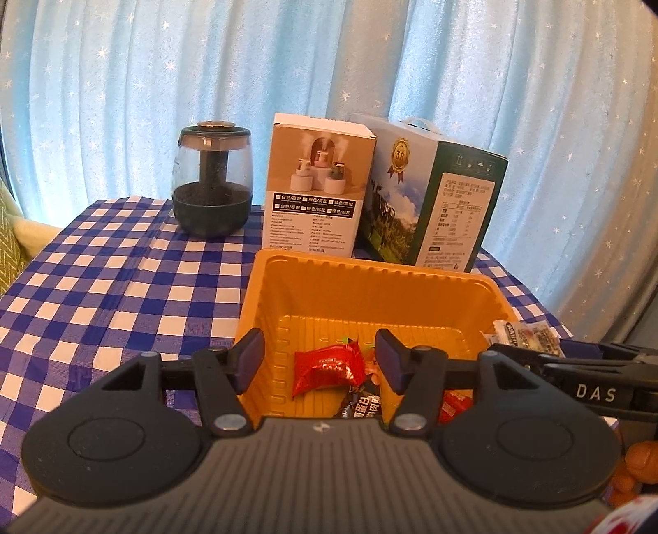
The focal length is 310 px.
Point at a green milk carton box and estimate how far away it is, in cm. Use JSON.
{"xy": [432, 189], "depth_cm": 32.7}
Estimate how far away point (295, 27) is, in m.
0.543
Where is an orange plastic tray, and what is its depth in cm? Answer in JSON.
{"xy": [307, 301], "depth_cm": 31.4}
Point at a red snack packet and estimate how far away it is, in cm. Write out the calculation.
Pixel: (332, 366)
Opposite edges: (294, 372), (363, 361)
Span in pixels = √((363 − 294)² + (372 − 361)²) = 70 px
Actual span ≈ 5.8 cm
Depth = focal length × actual span ÷ span in pixels = 310 × 5.8 ÷ 70 = 25.7 cm
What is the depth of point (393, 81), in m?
0.511
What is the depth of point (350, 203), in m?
0.406
